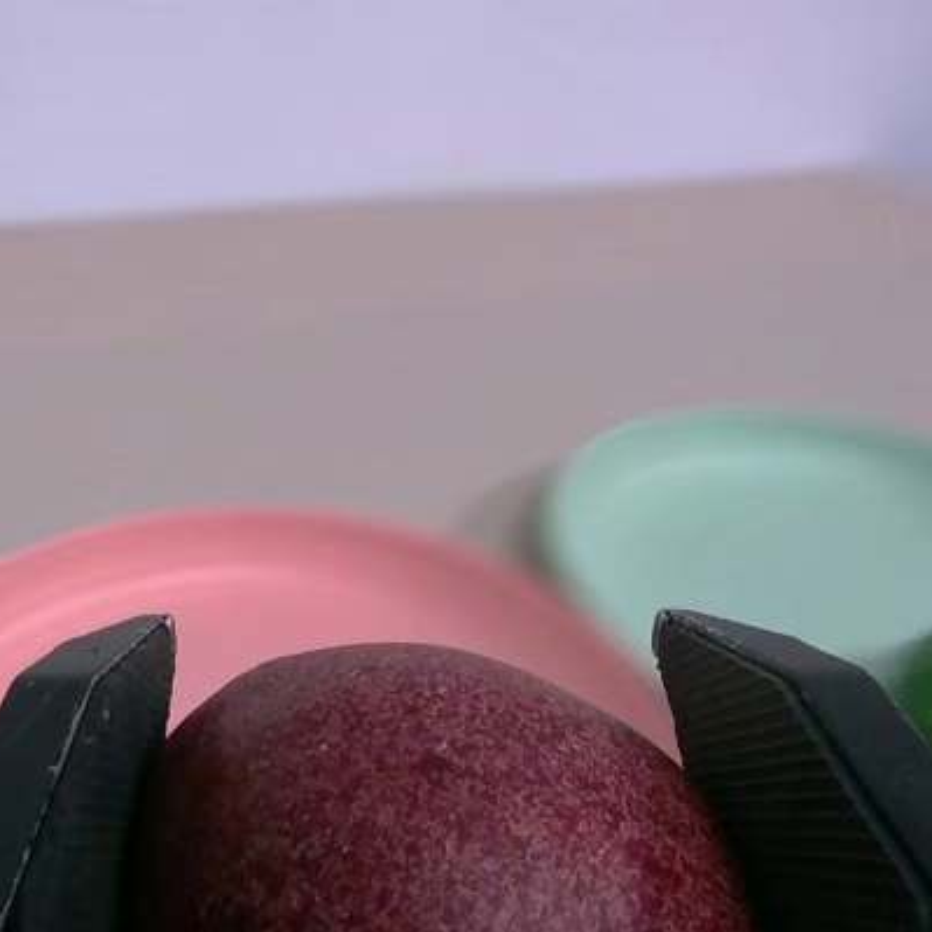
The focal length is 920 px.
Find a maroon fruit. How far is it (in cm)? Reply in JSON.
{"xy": [430, 893], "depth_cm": 6.6}
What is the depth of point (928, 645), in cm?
21.5
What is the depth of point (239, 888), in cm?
7.1
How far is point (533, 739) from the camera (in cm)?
7.7
